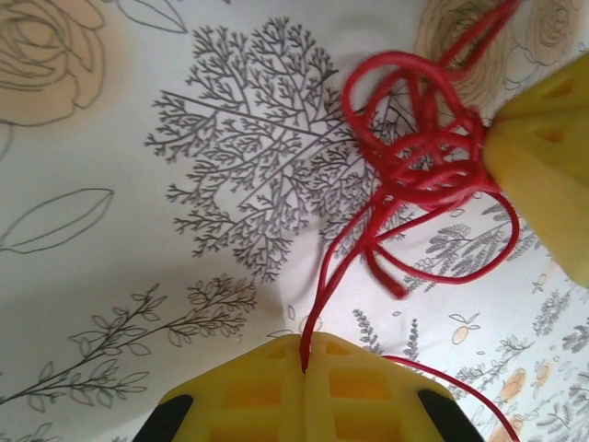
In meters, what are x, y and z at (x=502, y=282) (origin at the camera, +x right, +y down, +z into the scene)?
(0.083, 0.025, 0.145)

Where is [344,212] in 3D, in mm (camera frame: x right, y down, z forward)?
(13, -3, 98)

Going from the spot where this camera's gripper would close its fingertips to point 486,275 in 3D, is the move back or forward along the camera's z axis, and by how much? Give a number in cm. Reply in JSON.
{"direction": "forward", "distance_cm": 4.5}

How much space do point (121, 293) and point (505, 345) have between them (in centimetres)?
16.2

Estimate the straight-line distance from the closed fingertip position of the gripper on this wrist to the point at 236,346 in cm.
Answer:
1.8

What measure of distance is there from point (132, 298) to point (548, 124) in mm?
95

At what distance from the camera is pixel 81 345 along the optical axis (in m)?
0.076

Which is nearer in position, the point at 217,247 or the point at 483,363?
the point at 217,247

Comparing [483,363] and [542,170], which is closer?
[542,170]

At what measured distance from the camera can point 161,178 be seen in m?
0.074

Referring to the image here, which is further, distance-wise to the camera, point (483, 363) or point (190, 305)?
point (483, 363)

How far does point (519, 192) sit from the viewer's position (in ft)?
0.269

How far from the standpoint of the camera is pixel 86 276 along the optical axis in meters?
0.073

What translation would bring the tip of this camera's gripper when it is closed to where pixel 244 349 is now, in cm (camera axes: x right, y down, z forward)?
(-1.6, 0.0, 0.2)

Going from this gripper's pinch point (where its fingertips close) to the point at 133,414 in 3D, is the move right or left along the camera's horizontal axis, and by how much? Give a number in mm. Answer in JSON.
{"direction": "left", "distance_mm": 41}

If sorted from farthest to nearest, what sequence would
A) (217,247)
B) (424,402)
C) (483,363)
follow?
1. (483,363)
2. (217,247)
3. (424,402)

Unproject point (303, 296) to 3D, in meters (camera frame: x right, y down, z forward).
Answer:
(0.002, 0.021, 0.100)

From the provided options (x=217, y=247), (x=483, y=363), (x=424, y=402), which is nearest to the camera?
(x=424, y=402)

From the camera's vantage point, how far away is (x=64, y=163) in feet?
0.214

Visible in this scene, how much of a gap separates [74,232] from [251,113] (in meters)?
0.043

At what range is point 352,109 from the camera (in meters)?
0.089

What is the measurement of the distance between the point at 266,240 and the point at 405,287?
54mm

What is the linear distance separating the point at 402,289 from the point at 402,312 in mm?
11

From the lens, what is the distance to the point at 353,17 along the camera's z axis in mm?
83

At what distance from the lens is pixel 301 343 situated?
0.083 m

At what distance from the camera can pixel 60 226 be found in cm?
6.8

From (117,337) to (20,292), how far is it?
0.069 ft
